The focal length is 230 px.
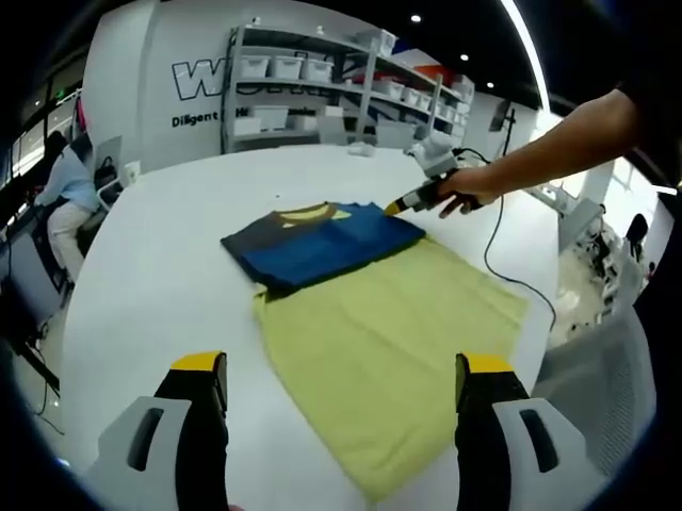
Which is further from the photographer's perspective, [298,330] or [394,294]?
[394,294]

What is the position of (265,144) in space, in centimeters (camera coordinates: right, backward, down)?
(-91.4, -226.1, -127.1)

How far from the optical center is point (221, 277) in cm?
26.8

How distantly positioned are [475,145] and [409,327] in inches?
221.92

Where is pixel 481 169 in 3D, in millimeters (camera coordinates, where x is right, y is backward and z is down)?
(224, -308, -142)

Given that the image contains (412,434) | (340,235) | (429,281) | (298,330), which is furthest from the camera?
(340,235)

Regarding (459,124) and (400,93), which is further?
(459,124)

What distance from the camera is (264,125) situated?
1921 mm

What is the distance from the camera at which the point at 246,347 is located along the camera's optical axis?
0.649ft

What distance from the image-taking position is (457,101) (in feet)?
11.504

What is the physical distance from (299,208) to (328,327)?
29.5cm

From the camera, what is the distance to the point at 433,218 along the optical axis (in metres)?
0.517

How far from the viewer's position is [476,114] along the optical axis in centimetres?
404.2

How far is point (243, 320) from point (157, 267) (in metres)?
0.184

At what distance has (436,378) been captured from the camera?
19.4 centimetres

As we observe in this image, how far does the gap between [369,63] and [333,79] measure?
0.680 m

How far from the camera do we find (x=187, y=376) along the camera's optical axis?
0.229 ft
